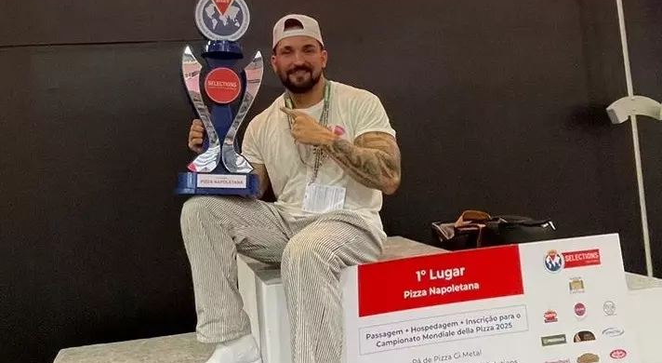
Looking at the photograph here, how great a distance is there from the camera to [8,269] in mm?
2433

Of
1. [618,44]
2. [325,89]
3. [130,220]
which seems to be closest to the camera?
[325,89]

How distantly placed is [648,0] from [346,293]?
2253 millimetres

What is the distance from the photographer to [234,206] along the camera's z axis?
5.82 ft

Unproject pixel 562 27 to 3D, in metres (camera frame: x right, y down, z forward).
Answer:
(1.00, -0.66, 2.94)

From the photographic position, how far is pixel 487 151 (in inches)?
112

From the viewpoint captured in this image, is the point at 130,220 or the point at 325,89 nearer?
the point at 325,89

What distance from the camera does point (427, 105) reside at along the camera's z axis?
110 inches

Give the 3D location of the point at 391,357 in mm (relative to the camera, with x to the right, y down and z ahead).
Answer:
(147, 424, 1648)

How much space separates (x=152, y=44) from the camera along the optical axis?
2.57 meters

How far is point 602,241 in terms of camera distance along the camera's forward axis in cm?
179

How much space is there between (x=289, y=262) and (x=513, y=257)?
23.1 inches

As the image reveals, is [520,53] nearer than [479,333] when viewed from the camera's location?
No

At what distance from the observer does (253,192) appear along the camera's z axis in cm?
181

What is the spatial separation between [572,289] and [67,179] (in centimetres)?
176

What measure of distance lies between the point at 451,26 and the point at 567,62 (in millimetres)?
549

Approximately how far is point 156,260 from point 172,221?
0.50 feet

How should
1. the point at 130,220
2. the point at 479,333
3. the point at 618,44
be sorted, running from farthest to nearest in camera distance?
the point at 618,44, the point at 130,220, the point at 479,333

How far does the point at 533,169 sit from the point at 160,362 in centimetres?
172

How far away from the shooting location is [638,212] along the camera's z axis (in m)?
2.99

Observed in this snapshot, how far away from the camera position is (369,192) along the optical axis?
6.47 ft

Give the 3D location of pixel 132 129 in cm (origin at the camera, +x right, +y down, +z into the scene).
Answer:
(-74, -19, 254)

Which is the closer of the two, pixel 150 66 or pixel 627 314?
pixel 627 314
